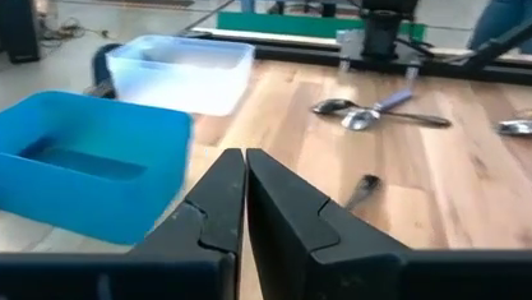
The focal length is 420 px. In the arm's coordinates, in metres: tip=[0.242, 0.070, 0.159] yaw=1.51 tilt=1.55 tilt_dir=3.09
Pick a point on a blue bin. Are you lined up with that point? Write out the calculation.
Blue bin: at (75, 157)
Where the gripper would land if lowered straight down: below the picture
Gap right in the picture ≈ -0.159 m
Gap up in the picture ≈ 0.303 m
Picture right, in the arm's axes = (cos(yaw), sin(yaw)) = (cos(1.51), sin(1.51)) = (0.061, 0.998)
Picture up, in the arm's axes = (-sin(yaw), cos(yaw)) = (-0.998, 0.061)
Move = gap right × picture right + gap up × picture up = -0.159 × (0.061, 0.998) + 0.303 × (-0.998, 0.061) = (-0.312, -0.140) m
New position = tip + move = (0.242, 0.070) + (-0.312, -0.140) = (-0.070, -0.070) m
Length of the move = √((-0.312)² + (-0.140)²) = 0.342 m
Lined up (within 0.02 m)? 0.342 ≥ 0.02, so no
